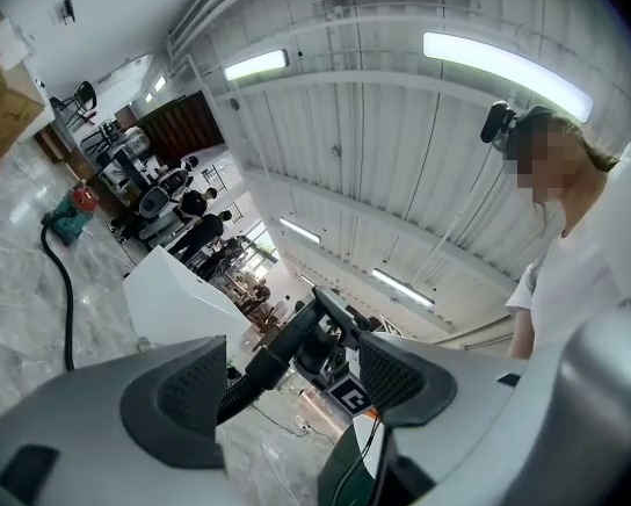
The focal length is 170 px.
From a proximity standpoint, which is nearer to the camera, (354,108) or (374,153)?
(354,108)

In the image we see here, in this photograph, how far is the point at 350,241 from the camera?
353.9cm

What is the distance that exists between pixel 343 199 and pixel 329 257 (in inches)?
77.40

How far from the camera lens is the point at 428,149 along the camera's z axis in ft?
4.741

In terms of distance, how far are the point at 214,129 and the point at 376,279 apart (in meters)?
5.014

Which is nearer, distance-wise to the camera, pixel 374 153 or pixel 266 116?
pixel 374 153

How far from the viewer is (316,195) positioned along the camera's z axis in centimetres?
284.1

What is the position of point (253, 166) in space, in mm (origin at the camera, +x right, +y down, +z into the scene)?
(-1401, -2011, 3645)

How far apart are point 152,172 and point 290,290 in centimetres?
510.1

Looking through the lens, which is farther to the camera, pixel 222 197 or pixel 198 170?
pixel 222 197

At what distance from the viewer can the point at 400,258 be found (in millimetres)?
2895

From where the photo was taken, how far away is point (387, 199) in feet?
7.329

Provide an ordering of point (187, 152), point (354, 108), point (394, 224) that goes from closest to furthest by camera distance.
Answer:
1. point (354, 108)
2. point (394, 224)
3. point (187, 152)

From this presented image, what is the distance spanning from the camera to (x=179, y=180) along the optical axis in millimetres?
1975

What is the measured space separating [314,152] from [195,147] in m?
3.302

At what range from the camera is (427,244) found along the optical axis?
211.7 cm

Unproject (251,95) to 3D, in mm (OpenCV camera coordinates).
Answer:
(-949, -2494, 2089)

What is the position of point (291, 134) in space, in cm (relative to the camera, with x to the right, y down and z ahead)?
(-32.7, -181.0, 234.6)

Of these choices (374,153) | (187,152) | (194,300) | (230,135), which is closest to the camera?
(194,300)

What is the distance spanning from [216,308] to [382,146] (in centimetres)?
243.0

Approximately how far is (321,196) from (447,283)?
2477 mm

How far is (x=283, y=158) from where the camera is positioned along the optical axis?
2.896 metres

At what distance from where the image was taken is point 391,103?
1321 millimetres
